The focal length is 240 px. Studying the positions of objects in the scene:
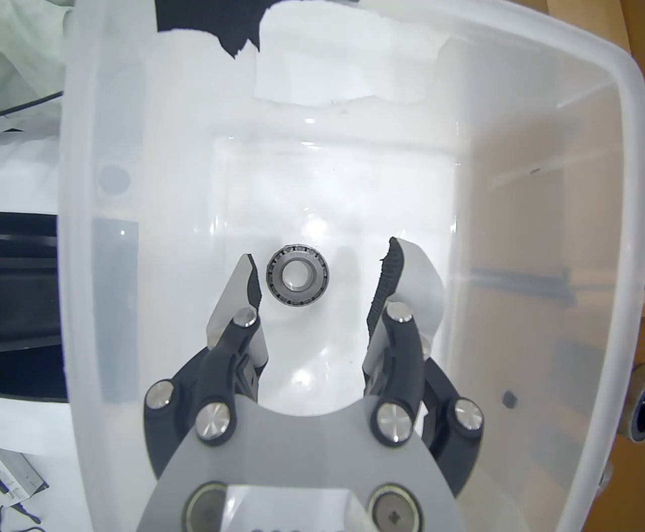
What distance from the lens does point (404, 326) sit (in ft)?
0.259

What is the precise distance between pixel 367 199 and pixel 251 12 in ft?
0.373

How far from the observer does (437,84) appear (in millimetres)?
164

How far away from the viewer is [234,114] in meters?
0.151

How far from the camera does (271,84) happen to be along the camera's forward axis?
153 mm

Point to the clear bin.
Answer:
[594, 101]

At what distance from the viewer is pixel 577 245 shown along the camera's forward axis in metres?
0.097

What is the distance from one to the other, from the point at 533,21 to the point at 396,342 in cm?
11.7

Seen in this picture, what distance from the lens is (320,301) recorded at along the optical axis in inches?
6.44

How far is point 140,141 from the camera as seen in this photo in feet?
0.475

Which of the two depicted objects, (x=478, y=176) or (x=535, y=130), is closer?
(x=535, y=130)

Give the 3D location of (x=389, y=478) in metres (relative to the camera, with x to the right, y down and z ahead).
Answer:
(0.016, 0.047, 0.047)

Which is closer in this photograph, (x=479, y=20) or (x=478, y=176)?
(x=479, y=20)

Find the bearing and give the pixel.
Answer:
(297,276)

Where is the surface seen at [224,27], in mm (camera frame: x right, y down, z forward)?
(-30, -76, 75)

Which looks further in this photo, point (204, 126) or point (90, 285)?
point (204, 126)

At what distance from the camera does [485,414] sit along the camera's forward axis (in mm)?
140

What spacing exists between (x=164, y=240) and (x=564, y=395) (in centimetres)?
22.7

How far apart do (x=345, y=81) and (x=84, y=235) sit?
0.170 metres
